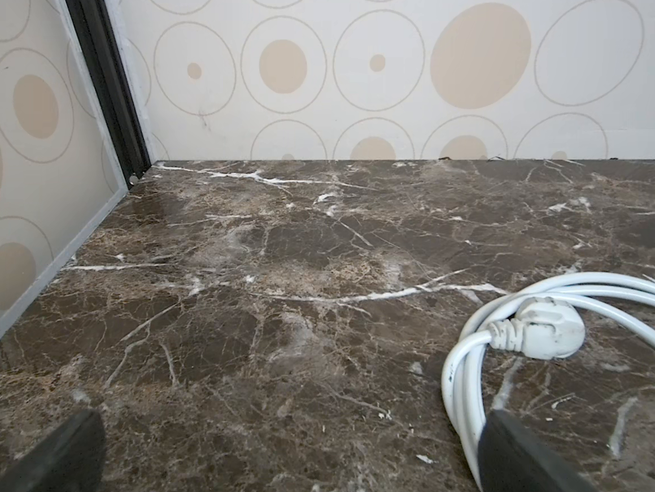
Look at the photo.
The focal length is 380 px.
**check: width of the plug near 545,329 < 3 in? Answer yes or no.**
yes

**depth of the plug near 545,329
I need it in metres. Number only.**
0.210

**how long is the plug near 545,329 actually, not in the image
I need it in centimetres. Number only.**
5.3

